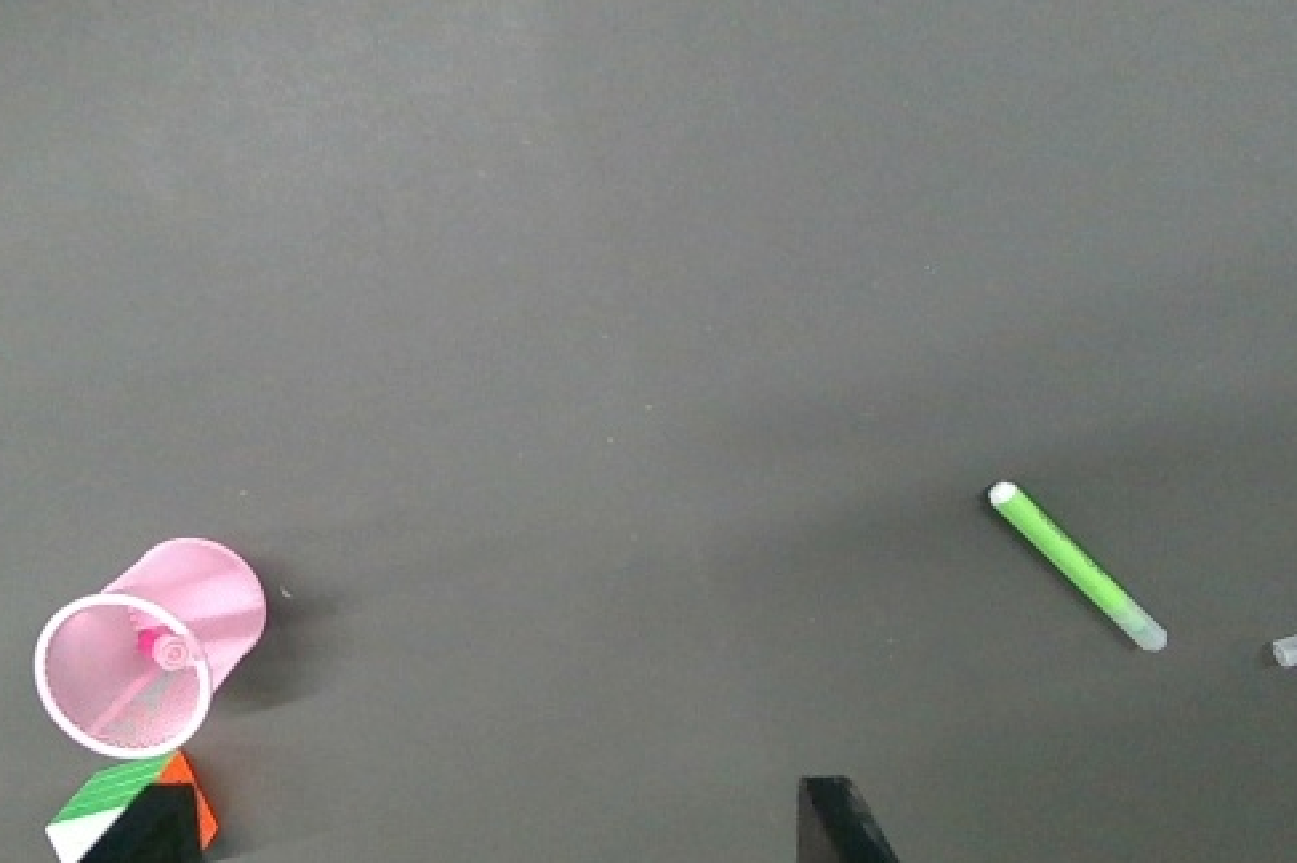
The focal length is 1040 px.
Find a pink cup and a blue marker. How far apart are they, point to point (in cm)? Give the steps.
Pink cup: pixel (129, 659), depth: about 56.4 cm
Blue marker: pixel (1290, 656), depth: about 56.4 cm
Offset in the image plane: about 63.9 cm
Depth offset = 56.4 - 56.4 = 0.0 cm
Straight-line distance = sqrt(offset in the image plane^2 + depth offset^2) = sqrt(63.9^2 + 0.0^2) = 63.9 cm
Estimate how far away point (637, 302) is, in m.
0.544
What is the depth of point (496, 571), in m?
0.588
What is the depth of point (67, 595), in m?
0.608
